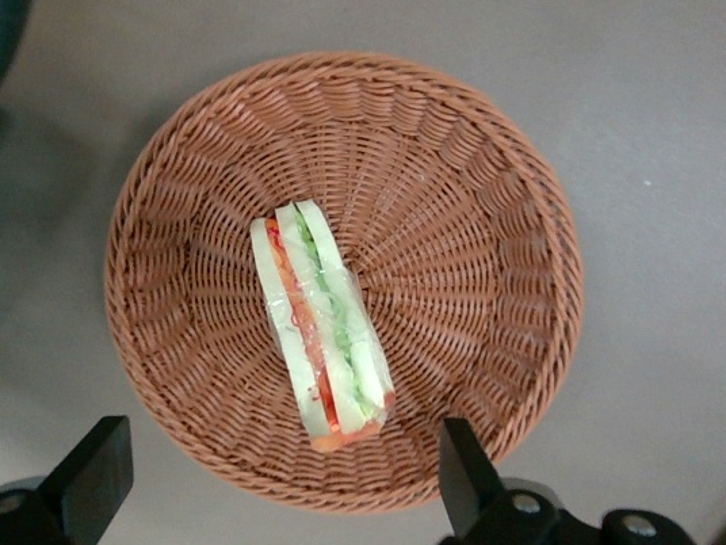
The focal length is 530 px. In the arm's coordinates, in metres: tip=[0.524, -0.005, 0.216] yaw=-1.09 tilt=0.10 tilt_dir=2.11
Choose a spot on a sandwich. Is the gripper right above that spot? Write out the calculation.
Sandwich: at (321, 323)
Spot straight below the gripper: (328, 315)
Gap right in the image ≈ -0.003 m
Gap up in the image ≈ -0.004 m
Image right, in the arm's axes = (cos(yaw), sin(yaw)) = (cos(-1.09), sin(-1.09)) = (0.462, -0.887)
Image up, in the arm's axes = (-sin(yaw), cos(yaw)) = (0.887, 0.462)
Move = gap right × image right + gap up × image up = -0.003 × (0.462, -0.887) + (-0.004) × (0.887, 0.462) = (-0.005, 0.001) m
Target = tip + move = (0.524, -0.005) + (-0.005, 0.001) = (0.519, -0.004) m
Length of the move = √((-0.005)² + 0.001²) = 0.005 m
Lined up (within 0.02 m)? 0.005 < 0.02, so yes
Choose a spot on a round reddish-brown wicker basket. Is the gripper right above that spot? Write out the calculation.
Round reddish-brown wicker basket: at (474, 195)
Spot straight below the gripper: (328, 315)
Gap right in the image ≈ 0.090 m
Gap up in the image ≈ 0.057 m
Image right, in the arm's axes = (cos(yaw), sin(yaw)) = (cos(-1.09), sin(-1.09)) = (0.462, -0.887)
Image up, in the arm's axes = (-sin(yaw), cos(yaw)) = (0.887, 0.462)
Move = gap right × image right + gap up × image up = 0.090 × (0.462, -0.887) + 0.057 × (0.887, 0.462) = (0.092, -0.053) m
Target = tip + move = (0.524, -0.005) + (0.092, -0.053) = (0.616, -0.058) m
Length of the move = √(0.092² + (-0.053)²) = 0.106 m
Lined up (within 0.02 m)? 0.106 ≥ 0.02, so no
